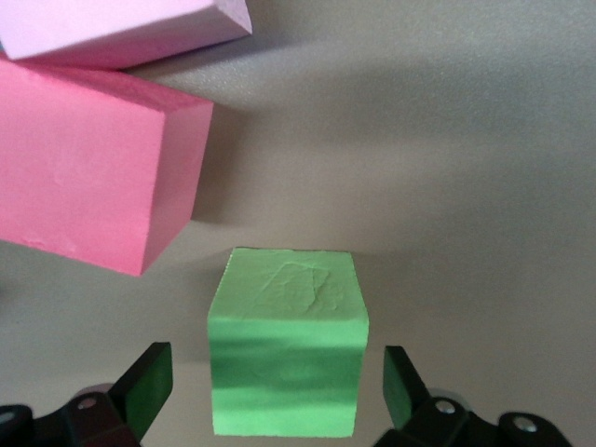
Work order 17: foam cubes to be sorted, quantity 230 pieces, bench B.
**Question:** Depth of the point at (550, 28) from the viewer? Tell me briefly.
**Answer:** About 14.9 cm from the camera.

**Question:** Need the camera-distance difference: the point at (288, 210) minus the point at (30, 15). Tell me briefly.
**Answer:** By about 8.1 cm.

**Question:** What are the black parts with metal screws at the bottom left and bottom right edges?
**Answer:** They are the two fingers of a gripper.

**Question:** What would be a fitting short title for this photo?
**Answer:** Colored blocks below a robot gripper

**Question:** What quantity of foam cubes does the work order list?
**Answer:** 230 pieces

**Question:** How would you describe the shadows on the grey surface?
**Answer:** The shadows are soft and blurry-edged, falling mostly to the right of the pink object.

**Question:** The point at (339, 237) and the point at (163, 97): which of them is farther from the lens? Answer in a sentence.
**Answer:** That would be the point at (339, 237).

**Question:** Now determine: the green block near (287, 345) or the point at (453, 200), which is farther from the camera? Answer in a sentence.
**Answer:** The farther one is the point at (453, 200).

